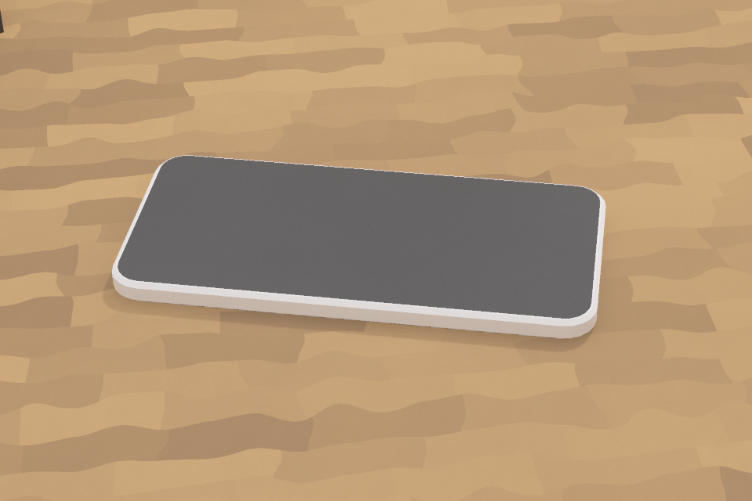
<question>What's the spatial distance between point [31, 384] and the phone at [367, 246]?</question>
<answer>roughly 120 mm</answer>
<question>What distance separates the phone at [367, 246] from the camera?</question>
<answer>roughly 578 mm</answer>
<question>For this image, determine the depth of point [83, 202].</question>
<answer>roughly 614 mm</answer>
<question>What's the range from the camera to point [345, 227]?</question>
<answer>roughly 586 mm</answer>
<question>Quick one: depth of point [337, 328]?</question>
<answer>roughly 557 mm</answer>
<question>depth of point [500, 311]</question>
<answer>roughly 549 mm</answer>
